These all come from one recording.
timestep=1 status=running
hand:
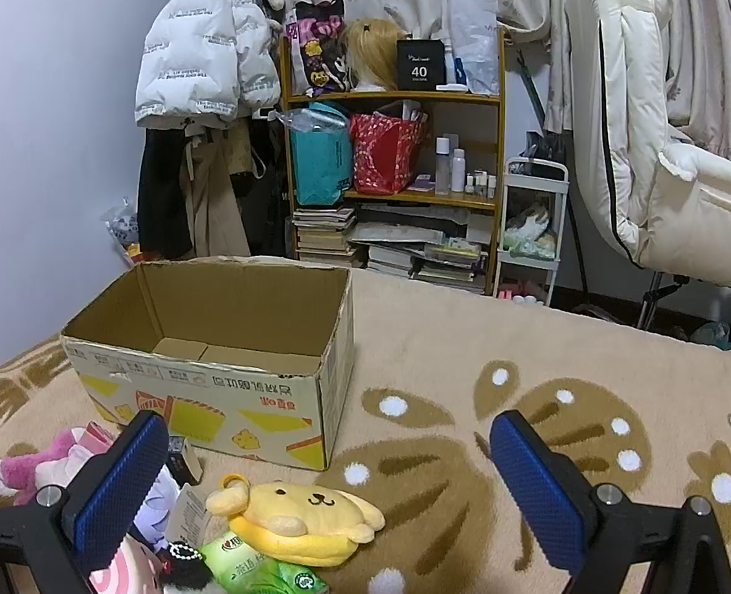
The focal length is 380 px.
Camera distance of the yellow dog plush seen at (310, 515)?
0.19 metres
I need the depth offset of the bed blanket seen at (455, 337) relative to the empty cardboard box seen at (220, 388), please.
0.22 metres
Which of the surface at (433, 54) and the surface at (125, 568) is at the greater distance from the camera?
The surface at (433, 54)
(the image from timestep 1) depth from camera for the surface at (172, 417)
0.28 metres
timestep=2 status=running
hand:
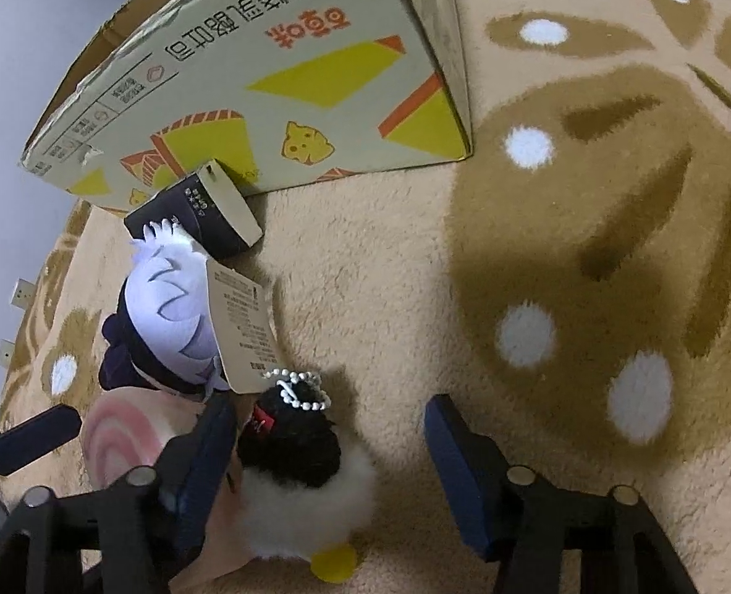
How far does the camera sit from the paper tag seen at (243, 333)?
0.13 metres
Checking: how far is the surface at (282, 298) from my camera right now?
0.17 metres
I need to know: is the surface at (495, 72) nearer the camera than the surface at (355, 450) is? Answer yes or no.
No
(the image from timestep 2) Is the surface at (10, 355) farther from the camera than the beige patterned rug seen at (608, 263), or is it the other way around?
The surface at (10, 355)
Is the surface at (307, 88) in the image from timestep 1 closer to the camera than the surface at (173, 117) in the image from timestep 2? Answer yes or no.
No
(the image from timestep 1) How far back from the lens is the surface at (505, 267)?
1.15 metres
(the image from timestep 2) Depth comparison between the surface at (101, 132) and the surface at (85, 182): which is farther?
The surface at (85, 182)
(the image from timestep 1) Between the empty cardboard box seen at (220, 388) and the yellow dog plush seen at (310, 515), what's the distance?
0.11 metres
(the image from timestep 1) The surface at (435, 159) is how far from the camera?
1.24 metres
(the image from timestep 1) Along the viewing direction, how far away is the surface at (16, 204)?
0.80 metres
